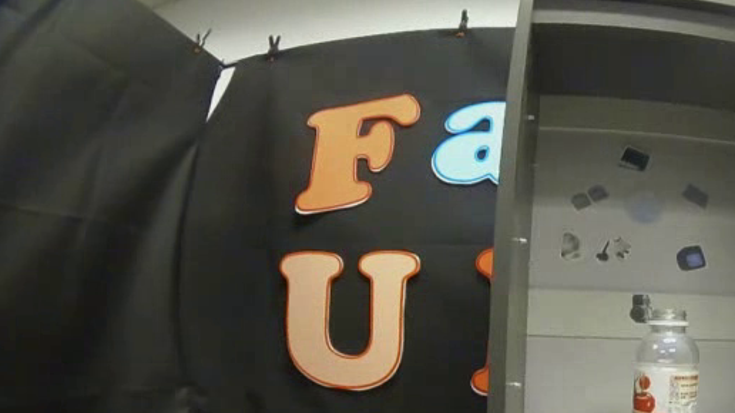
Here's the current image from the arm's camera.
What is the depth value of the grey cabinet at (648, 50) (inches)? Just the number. 18.0
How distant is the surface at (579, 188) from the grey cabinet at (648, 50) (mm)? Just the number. 259
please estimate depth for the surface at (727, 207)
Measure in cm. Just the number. 51.8
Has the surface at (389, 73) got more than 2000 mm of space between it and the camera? no
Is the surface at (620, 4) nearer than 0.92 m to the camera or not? yes
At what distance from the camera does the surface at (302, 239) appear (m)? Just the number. 0.968
